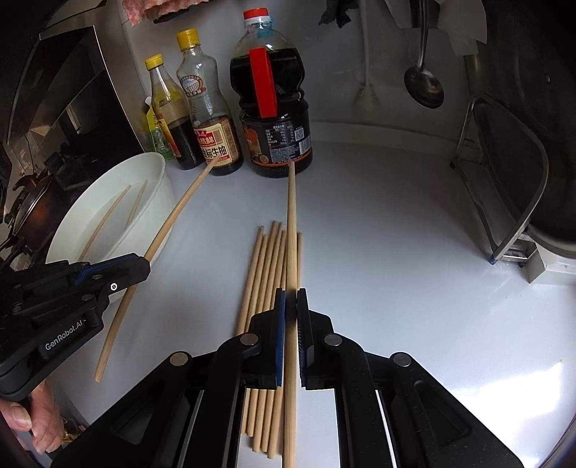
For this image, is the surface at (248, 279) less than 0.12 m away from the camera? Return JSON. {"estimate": false}
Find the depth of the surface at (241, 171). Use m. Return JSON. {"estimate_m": 0.362}
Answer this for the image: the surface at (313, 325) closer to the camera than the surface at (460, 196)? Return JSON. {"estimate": true}
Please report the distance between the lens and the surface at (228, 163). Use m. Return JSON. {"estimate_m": 0.343}
